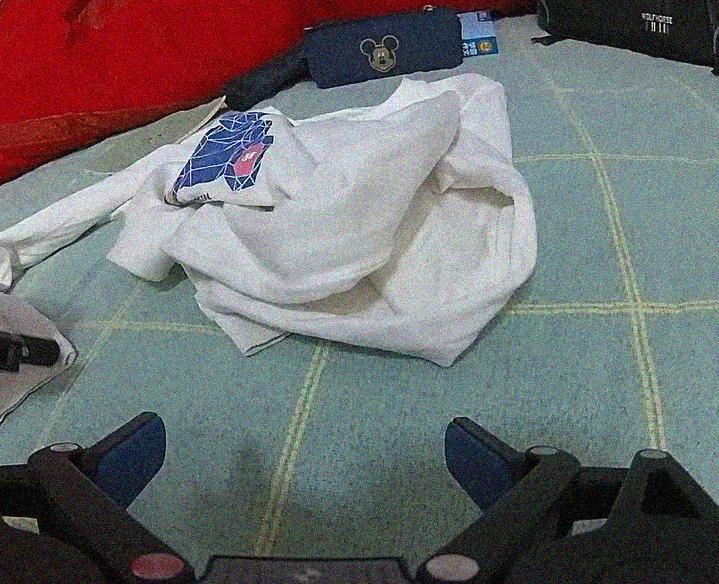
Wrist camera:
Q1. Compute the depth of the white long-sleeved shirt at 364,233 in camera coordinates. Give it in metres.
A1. 0.225 m.

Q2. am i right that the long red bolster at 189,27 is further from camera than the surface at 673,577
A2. Yes.

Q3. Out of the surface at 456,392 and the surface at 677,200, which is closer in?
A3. The surface at 456,392.

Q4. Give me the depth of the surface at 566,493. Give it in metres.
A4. 0.079 m.

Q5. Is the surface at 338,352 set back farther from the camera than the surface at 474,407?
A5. Yes.

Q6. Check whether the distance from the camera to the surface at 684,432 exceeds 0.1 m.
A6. Yes.

